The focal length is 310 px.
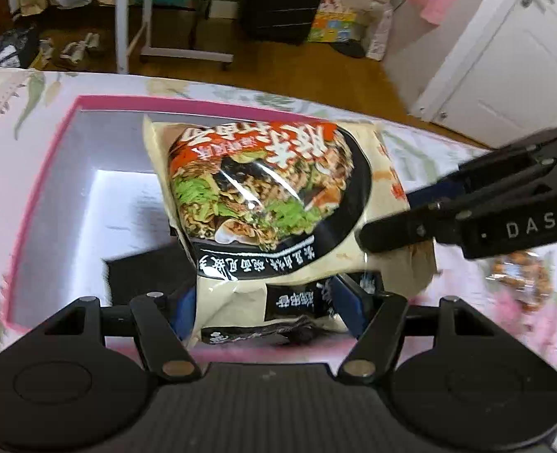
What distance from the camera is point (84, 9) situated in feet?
3.133

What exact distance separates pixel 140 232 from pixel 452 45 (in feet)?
4.592

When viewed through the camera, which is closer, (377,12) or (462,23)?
(462,23)

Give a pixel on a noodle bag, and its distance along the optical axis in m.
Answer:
(263, 208), 0.149 m

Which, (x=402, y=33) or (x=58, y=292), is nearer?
(x=58, y=292)

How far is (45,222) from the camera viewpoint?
182 millimetres

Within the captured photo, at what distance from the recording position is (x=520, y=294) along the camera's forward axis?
1.157 ft

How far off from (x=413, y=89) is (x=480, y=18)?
1.742 feet

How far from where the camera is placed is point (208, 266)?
0.137 meters

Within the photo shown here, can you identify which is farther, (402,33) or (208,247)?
(402,33)

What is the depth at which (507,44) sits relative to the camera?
0.918 m

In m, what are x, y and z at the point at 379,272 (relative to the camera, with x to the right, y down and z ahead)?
(0.056, 0.026, 0.164)

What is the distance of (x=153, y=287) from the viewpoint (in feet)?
0.846

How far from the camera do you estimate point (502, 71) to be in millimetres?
1049

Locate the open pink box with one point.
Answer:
(52, 167)

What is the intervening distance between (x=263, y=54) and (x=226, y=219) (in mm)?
1385

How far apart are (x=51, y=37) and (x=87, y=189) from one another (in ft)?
4.362

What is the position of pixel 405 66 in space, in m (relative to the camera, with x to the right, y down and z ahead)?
(0.677, -0.823, 1.356)

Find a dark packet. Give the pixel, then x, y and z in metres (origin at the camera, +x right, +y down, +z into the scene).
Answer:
(138, 277), at (-0.127, 0.048, 0.259)

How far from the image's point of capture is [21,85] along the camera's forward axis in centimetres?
33.5
